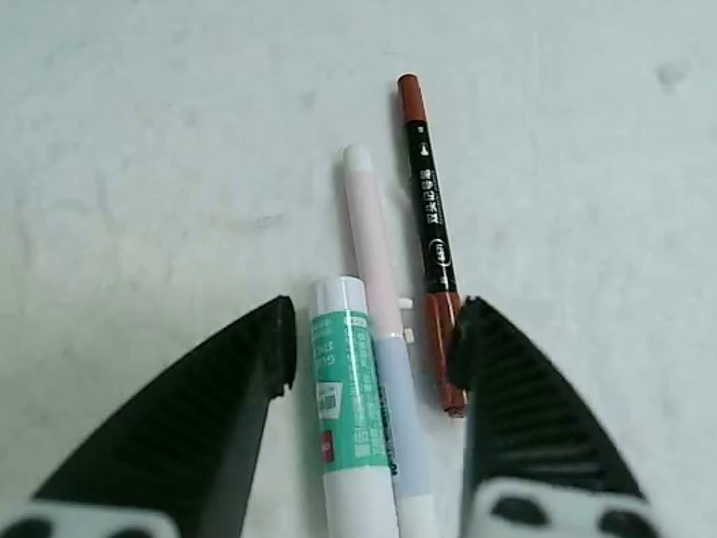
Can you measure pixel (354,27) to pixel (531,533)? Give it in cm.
About 34 centimeters.

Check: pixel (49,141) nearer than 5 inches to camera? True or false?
False.

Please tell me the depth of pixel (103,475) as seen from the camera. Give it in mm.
About 90 millimeters.

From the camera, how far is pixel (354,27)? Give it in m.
About 0.37 meters.

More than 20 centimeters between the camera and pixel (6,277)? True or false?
True.

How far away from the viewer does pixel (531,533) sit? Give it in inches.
About 3 inches.

